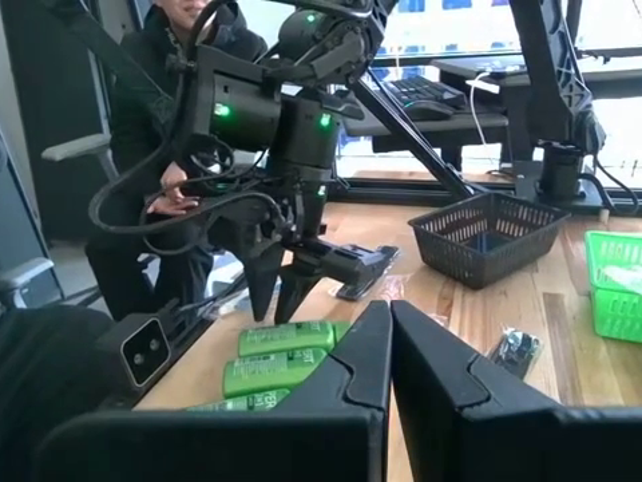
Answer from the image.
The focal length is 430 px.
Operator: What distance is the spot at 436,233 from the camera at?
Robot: 46.7 cm
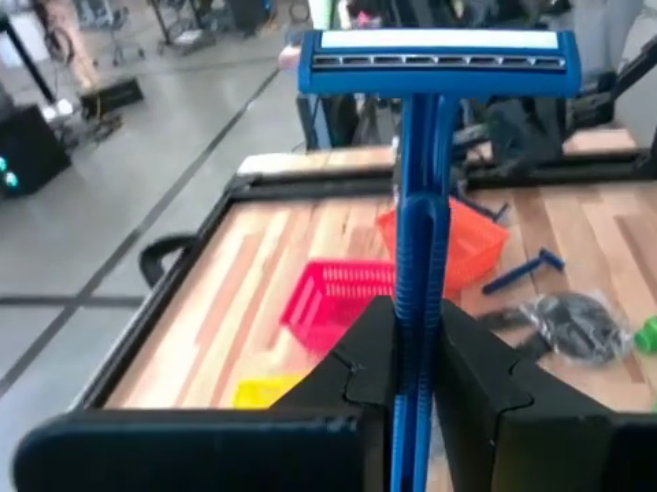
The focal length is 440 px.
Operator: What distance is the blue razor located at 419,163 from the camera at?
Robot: 8.1 cm
